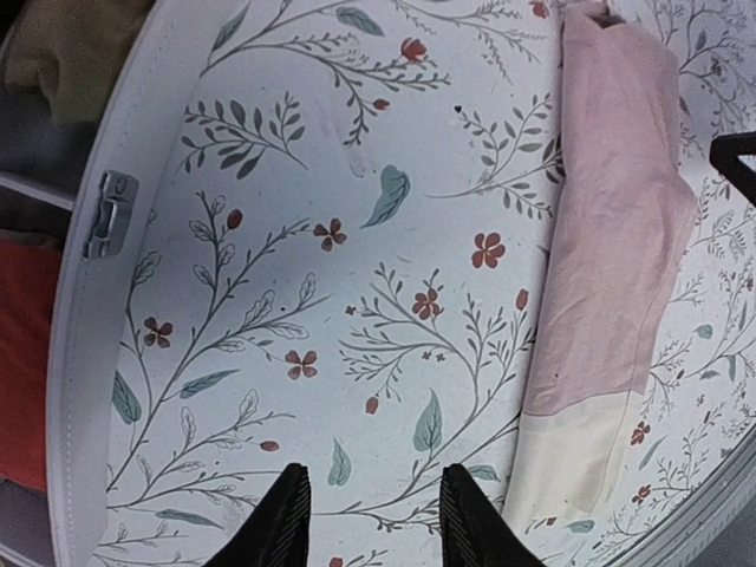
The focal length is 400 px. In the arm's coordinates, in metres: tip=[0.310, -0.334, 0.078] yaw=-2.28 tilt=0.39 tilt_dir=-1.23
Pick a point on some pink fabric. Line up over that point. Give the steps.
Pink fabric: pixel (626, 217)
Where the gripper would land: (341, 381)
Offset right in the image ≈ 0.144 m
Offset up in the image ≈ 0.072 m
Image right, in the arm's axes = (cos(yaw), sin(yaw)) = (cos(-2.28), sin(-2.28)) = (-0.651, -0.759)
Image up, in the arm's axes = (-sin(yaw), cos(yaw)) = (0.759, -0.651)
Move = offset right × image right + offset up × image up = 0.144 × (-0.651, -0.759) + 0.072 × (0.759, -0.651) = (-0.039, -0.156) m
Target = tip + move = (0.310, -0.334) + (-0.039, -0.156) = (0.271, -0.490) m
Length of the move = √((-0.039)² + (-0.156)²) = 0.161 m
Lined up to begin with (within 0.02 m)? 0.161 ≥ 0.02, so no
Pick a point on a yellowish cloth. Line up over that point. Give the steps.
Yellowish cloth: pixel (72, 44)
Where the gripper would land: (341, 381)
Offset right in the image ≈ -0.089 m
Offset up in the image ≈ 0.124 m
Image right, in the arm's axes = (cos(yaw), sin(yaw)) = (cos(-2.28), sin(-2.28)) = (-0.651, -0.759)
Image up, in the arm's axes = (-sin(yaw), cos(yaw)) = (0.759, -0.651)
Move = offset right × image right + offset up × image up = -0.089 × (-0.651, -0.759) + 0.124 × (0.759, -0.651) = (0.152, -0.013) m
Target = tip + move = (0.310, -0.334) + (0.152, -0.013) = (0.462, -0.347) m
Length of the move = √(0.152² + (-0.013)²) = 0.153 m
Lined up to begin with (within 0.02 m)? 0.153 ≥ 0.02, so no
